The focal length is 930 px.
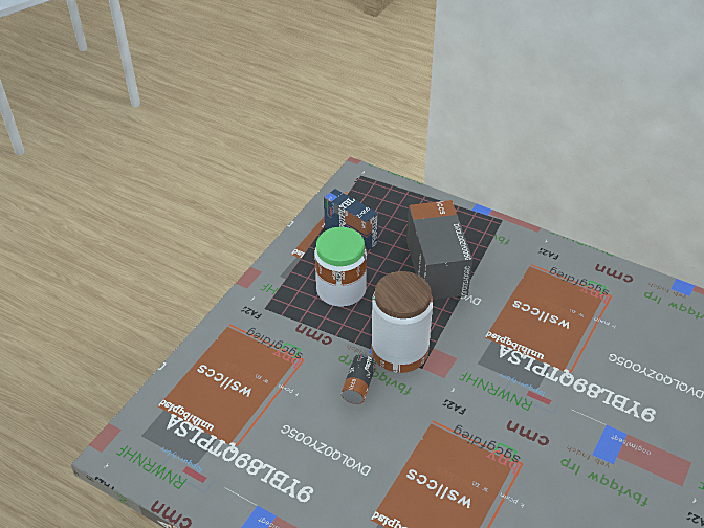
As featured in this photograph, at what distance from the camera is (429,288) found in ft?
4.038

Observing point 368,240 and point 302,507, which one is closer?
point 302,507

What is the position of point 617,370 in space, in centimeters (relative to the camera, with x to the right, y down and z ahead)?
(36.9, 14.8, 130.1)

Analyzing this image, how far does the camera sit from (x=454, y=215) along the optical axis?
1401 mm

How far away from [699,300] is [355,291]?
0.511 m

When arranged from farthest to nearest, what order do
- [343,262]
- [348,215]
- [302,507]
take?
[348,215] → [343,262] → [302,507]

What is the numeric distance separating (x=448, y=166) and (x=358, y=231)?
0.608 meters

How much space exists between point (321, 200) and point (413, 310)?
399 mm

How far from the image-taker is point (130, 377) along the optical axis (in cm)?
215.6

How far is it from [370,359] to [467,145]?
30.65 inches

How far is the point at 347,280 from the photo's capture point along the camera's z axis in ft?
4.382

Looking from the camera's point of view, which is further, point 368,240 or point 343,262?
point 368,240

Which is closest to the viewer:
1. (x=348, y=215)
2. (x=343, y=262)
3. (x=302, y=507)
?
(x=302, y=507)

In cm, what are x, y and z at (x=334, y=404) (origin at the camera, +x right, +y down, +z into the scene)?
(-2.3, 19.1, 126.3)

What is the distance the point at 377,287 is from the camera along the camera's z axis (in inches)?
48.52

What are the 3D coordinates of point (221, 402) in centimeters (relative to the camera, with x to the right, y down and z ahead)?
(-17.7, 18.9, 126.6)

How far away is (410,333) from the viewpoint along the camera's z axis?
123.1cm

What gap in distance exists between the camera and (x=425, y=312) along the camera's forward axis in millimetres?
1225

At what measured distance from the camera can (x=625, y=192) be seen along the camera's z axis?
1.794 m

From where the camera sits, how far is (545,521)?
1144 millimetres

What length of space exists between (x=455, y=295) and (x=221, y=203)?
1.296 m

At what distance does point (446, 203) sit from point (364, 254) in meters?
0.168

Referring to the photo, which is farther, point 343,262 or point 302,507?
point 343,262
